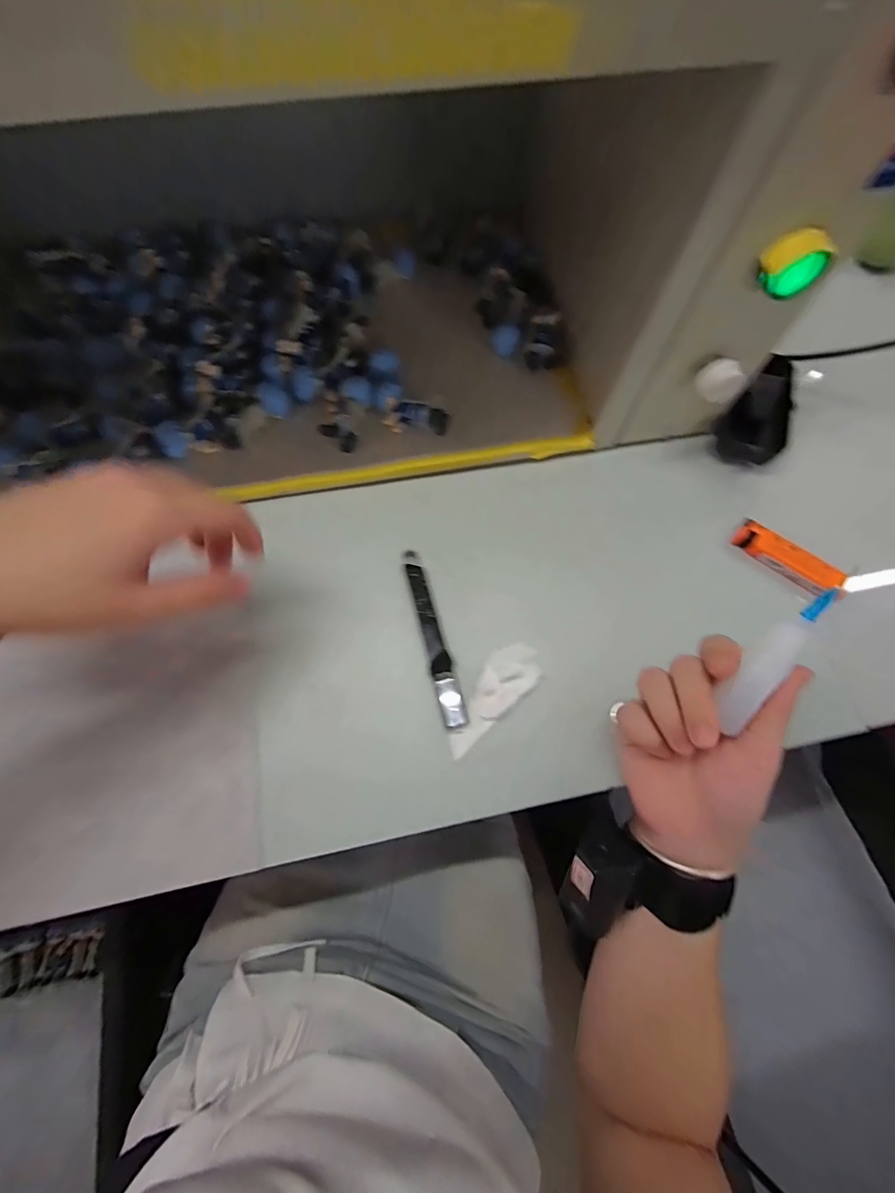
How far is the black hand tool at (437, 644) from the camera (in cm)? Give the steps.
Edge pixels: (407, 551), (458, 729)
Physical size across the view ~ 13.1 cm
Size in the image = sqrt((458 - 407)**2 + (729 - 551)**2) = 185 px
Focal length ~ 430 px
Depth = focal length * physical size / size in the image = 430 * 13.1 / 185 = 30.4 cm
